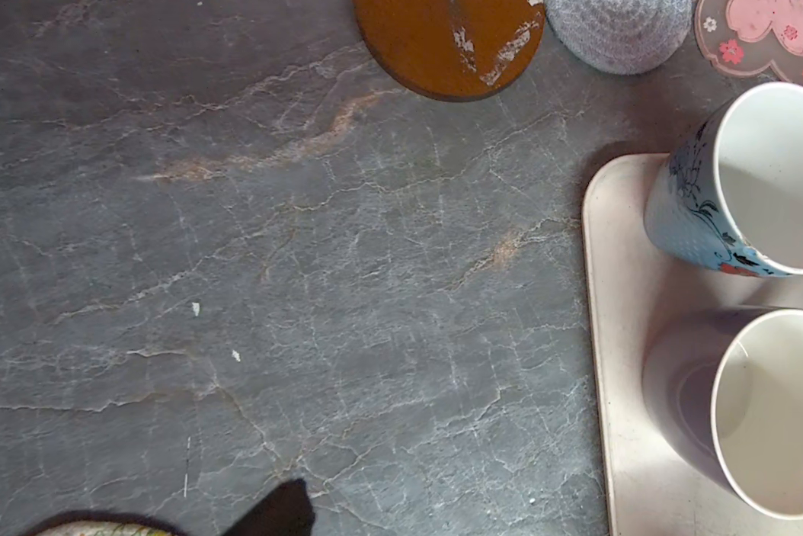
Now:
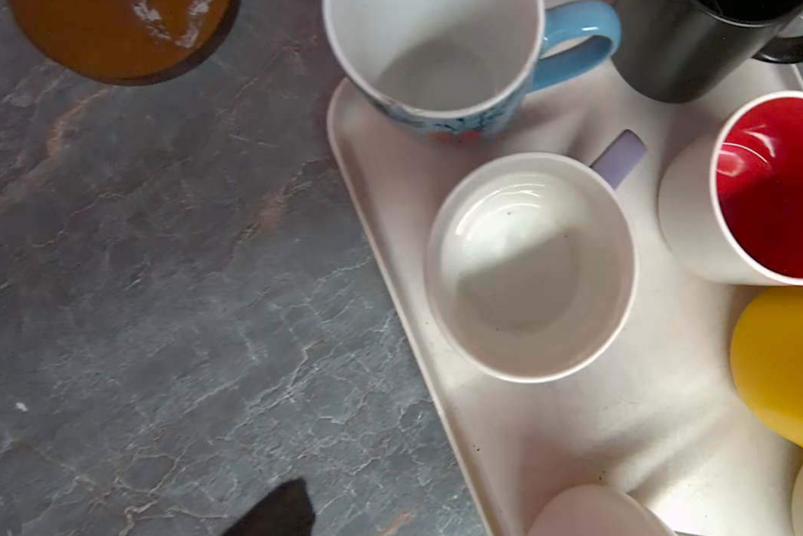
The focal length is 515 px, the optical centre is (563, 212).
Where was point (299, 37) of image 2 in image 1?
[570, 108]
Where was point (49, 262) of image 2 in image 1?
[304, 227]
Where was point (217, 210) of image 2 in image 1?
[461, 234]
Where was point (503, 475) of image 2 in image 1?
out of view
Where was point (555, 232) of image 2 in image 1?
[737, 360]
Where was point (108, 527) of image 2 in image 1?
hidden
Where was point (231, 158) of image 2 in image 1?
[486, 191]
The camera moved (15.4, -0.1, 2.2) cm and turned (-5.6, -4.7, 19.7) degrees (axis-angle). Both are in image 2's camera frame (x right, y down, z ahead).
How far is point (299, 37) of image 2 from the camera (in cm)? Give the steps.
Same point in image 1: (570, 108)
Lens distortion: small, but non-square pixels can throw off triangulation
Estimated depth ≈ 29.3 cm
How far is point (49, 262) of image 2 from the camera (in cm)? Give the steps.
Same point in image 1: (304, 227)
Lens distortion: small
Corrected for the turn = (304, 227) rotated by (5.6, 4.7, -19.7) degrees = (366, 254)
Shift in x = 366 - 49 = 317 px
Pixels from centre = 366 - 563 = -197 px
Depth = (focal length × move right - pixels from centre × move ahead) / shift = (515 × 15.4 - (-197) × 2.2) / 317 = (7931 - (-433.4)) / 317 = 8364.4 / 317 = 26.4 cm
